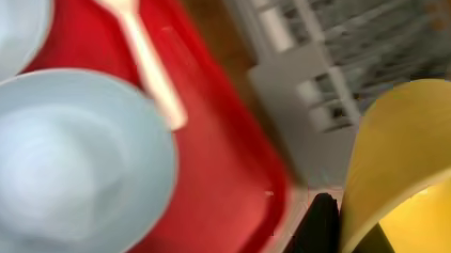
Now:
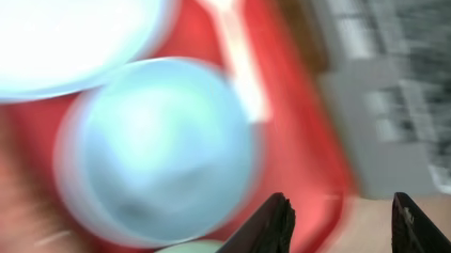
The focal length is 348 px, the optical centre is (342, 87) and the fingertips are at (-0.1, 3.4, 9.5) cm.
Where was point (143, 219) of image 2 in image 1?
[48, 250]
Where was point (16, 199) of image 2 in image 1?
out of view
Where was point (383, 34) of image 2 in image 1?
[308, 23]
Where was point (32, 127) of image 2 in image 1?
out of view
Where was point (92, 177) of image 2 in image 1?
out of view
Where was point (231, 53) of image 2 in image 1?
[140, 57]
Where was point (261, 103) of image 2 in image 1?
[174, 106]
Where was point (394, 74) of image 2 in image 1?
[324, 62]
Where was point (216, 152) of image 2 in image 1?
[131, 165]
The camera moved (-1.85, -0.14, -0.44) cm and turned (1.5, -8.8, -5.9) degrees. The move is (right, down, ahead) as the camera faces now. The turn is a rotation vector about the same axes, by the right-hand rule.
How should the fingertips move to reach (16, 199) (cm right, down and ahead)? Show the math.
Match in image 1: out of view, so can't triangulate
Estimated depth ≈ 20.0 cm
Right of the camera ≈ -19.0 cm
Down from the camera ≈ 6.5 cm
From the fingertips = (right, down, depth) - fingertips = (-19.0, 6.5, 20.0) - (-0.1, 3.4, 9.5) = (-18.9, 3.1, 10.5) cm
Would closing now pinch that exact spot? no
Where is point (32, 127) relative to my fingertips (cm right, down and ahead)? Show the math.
Match in image 1: out of view, so can't triangulate
Estimated depth ≈ 21.1 cm
Right of the camera ≈ -19.0 cm
Down from the camera ≈ 2.4 cm
From the fingertips = (right, down, depth) - fingertips = (-19.0, 2.4, 21.1) - (-0.1, 3.4, 9.5) = (-18.9, -1.0, 11.6) cm
Would closing now pinch that exact spot? no
